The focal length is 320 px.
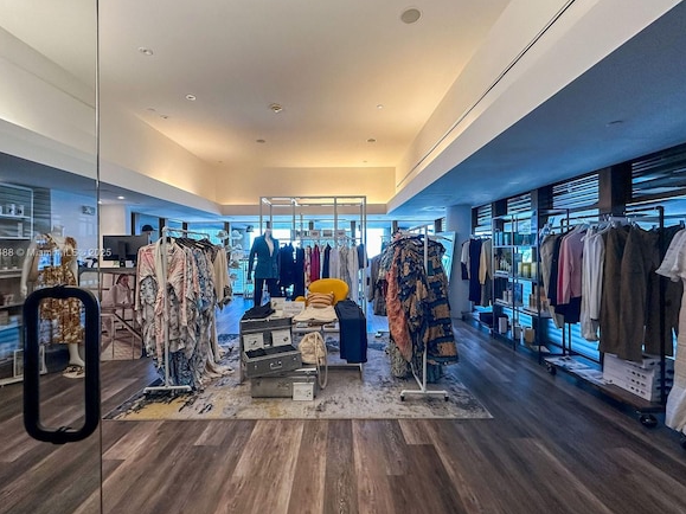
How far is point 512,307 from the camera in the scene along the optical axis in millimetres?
4884

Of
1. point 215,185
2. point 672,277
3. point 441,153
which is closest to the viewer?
point 672,277

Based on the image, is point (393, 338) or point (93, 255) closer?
point (93, 255)

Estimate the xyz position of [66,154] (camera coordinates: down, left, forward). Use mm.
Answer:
(-815, 2200, 2533)

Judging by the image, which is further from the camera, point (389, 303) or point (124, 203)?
point (124, 203)

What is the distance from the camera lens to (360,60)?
358 centimetres

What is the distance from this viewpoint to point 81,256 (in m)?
1.89

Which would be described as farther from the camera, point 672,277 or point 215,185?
point 215,185

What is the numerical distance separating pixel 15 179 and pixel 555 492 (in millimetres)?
4067

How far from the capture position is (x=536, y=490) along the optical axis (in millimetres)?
2072

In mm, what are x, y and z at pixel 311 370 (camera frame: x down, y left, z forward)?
(1147, 327, 3282)

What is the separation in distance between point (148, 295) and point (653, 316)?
4.79m

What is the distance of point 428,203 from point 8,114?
5.61 m

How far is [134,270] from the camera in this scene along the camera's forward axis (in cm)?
448

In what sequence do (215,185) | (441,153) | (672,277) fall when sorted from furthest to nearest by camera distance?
(215,185) > (441,153) > (672,277)

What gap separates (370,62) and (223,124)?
9.89 feet

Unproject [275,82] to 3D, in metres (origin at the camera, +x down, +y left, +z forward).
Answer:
(-2.20, 0.85, 4.03)

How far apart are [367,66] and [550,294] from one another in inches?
133

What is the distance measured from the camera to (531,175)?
392 cm

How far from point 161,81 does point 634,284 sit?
5571mm

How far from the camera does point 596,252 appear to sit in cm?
317

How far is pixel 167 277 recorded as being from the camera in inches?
132

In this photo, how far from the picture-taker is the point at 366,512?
6.21 feet
